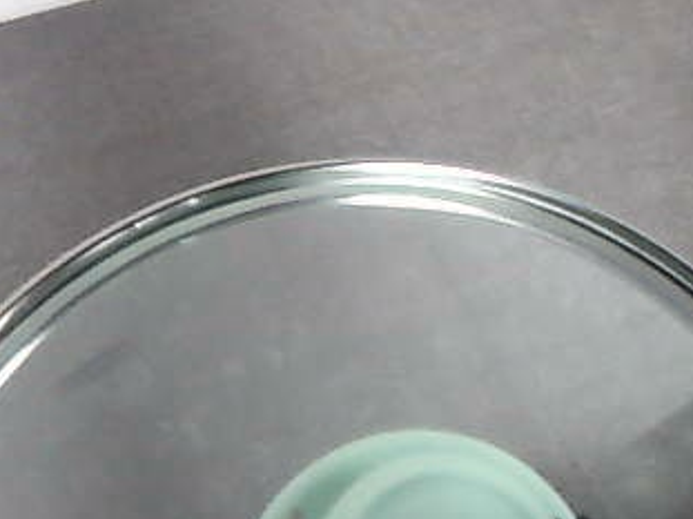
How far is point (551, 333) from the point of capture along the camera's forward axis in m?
0.39

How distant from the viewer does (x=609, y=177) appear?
0.48 meters

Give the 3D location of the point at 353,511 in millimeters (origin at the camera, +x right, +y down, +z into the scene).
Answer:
(1, 27, 109)

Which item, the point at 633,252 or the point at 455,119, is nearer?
the point at 633,252

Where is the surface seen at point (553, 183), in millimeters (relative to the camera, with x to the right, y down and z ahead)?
(98, -36, 474)

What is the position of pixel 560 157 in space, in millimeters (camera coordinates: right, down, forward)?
(102, -49, 481)

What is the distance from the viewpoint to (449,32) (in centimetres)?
51.5

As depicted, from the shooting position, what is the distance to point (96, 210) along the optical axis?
46.1 cm

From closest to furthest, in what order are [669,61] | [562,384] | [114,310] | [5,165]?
[114,310], [562,384], [5,165], [669,61]

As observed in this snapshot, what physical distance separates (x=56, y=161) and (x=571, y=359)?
24.6 centimetres

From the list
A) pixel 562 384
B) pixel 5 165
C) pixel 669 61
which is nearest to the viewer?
pixel 562 384

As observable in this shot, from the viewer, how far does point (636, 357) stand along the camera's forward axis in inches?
15.46

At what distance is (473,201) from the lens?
0.17 meters

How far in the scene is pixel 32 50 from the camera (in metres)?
0.50

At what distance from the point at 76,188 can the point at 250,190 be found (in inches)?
12.37

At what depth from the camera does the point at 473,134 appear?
0.49 m

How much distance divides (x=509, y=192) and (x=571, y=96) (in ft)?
1.12

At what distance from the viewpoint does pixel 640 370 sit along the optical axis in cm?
39.2

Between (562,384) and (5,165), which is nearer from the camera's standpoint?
(562,384)

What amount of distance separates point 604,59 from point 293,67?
0.16 meters

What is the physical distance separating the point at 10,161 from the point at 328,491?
1.269 feet

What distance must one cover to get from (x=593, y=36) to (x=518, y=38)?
0.04 m
